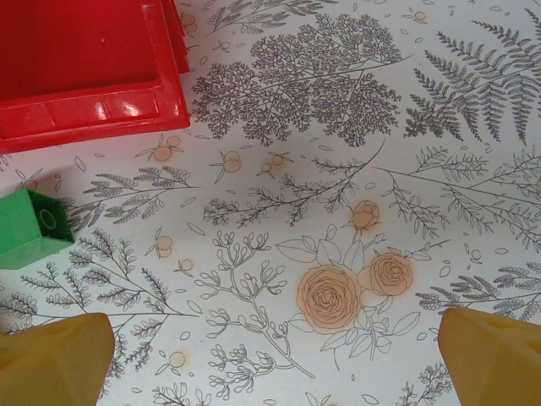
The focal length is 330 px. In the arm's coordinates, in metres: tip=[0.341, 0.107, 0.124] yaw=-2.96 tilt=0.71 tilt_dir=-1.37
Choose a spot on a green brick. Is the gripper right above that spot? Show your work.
Green brick: at (30, 227)
Where the gripper would land: (279, 310)
Gap right in the image ≈ -0.135 m
Gap up in the image ≈ 0.046 m
Image right, in the arm's axes = (cos(yaw), sin(yaw)) = (cos(-2.96), sin(-2.96)) = (-0.984, -0.181)
Image up, in the arm's axes = (-sin(yaw), cos(yaw)) = (0.181, -0.984)
Move = gap right × image right + gap up × image up = -0.135 × (-0.984, -0.181) + 0.046 × (0.181, -0.984) = (0.141, -0.021) m
New position = tip + move = (0.341, 0.107) + (0.141, -0.021) = (0.482, 0.086) m
Length of the move = √(0.141² + (-0.021)²) = 0.143 m
Lined up (within 0.02 m)? 0.143 ≥ 0.02, so no
